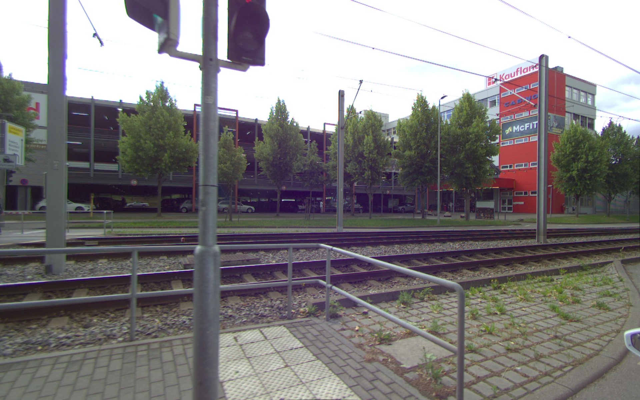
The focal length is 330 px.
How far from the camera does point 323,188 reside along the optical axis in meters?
44.4

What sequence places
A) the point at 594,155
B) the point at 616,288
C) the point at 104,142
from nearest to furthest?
1. the point at 616,288
2. the point at 104,142
3. the point at 594,155

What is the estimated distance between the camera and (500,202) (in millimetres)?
58587

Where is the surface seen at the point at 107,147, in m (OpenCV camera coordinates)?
(-23.01, -5.69, 35.17)

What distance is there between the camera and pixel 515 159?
56.2 m

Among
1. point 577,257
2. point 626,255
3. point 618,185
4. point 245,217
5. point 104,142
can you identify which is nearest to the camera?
point 577,257

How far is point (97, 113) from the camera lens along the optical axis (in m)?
36.5

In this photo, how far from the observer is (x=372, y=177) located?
3114cm

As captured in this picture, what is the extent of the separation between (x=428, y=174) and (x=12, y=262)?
32.1 m

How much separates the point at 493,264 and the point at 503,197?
57.5m

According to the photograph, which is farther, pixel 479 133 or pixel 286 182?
pixel 286 182

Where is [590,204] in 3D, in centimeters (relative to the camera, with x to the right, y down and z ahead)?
(4840, 38, 5916)

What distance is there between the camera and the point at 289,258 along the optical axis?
27.1 feet

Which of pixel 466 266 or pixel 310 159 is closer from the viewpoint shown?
pixel 466 266

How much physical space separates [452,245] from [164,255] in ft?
29.0

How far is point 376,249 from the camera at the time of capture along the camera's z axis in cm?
997

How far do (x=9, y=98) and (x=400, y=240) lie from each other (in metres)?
27.5

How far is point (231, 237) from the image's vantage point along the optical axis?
12.5 metres

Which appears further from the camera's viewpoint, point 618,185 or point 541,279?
point 618,185

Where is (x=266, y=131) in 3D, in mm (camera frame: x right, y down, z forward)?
(-5401, -6586, 31582)

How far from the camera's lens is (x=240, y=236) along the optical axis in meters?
12.6

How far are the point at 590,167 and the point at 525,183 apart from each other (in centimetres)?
1373

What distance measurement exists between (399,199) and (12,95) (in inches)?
1894
